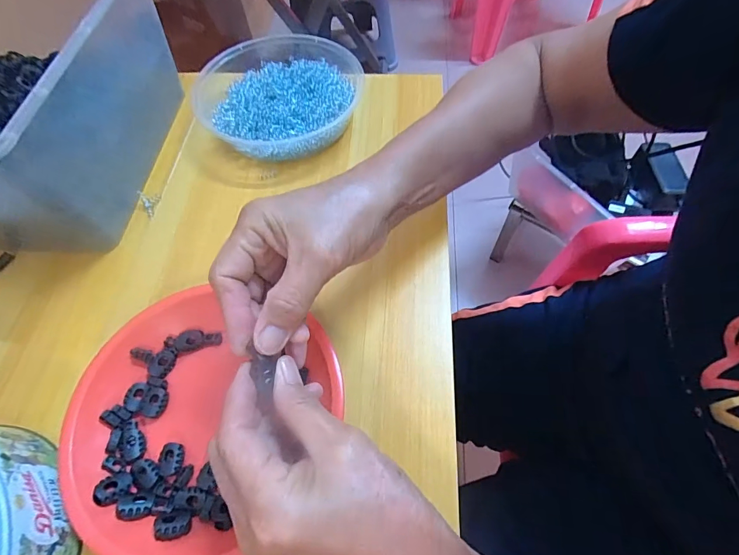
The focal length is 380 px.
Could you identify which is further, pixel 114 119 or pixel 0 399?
pixel 114 119

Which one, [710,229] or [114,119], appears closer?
[710,229]

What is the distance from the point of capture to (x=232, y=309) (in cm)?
21.4

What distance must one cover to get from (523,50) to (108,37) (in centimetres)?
37.8

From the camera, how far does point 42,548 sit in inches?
9.05

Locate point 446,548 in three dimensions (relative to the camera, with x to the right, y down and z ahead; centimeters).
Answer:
(3.7, 13.0, 18.4)

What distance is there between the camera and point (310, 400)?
0.209 meters

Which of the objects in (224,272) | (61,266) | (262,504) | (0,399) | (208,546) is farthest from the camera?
(61,266)

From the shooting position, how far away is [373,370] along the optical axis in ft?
1.021

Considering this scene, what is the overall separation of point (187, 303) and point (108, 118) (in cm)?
21.7

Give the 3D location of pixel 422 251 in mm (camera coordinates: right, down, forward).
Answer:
(50, -25, 362)

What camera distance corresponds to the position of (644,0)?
0.805 feet

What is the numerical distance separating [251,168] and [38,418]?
289 millimetres

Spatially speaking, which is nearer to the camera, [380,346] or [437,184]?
[437,184]

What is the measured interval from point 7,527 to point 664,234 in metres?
0.573

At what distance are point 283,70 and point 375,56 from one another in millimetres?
940

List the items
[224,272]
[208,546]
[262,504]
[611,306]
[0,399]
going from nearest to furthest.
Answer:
[262,504] → [224,272] → [208,546] → [0,399] → [611,306]

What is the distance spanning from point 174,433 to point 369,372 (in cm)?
15.3

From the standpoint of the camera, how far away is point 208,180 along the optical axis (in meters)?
0.419

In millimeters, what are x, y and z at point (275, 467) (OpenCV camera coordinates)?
(-43, 86, 175)

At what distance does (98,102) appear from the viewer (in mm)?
368

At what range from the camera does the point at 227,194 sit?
1.331 feet

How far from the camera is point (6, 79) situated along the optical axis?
44.4cm
